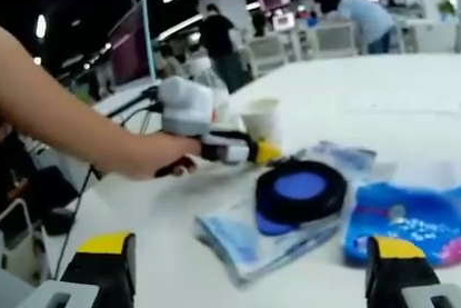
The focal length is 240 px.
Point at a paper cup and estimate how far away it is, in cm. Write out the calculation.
Pixel: (260, 116)
Endpoints: (244, 124), (278, 121)
Size in pixels = sqrt((278 - 244)^2 + (124 - 121)^2) = 34 px
Physical size ≈ 5.3 cm
Distance from the camera = focal length * physical size / size in pixels = 240 * 5.3 / 34 = 37.4 cm
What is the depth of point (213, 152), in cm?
31.1
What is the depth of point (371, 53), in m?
2.269
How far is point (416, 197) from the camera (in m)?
0.169
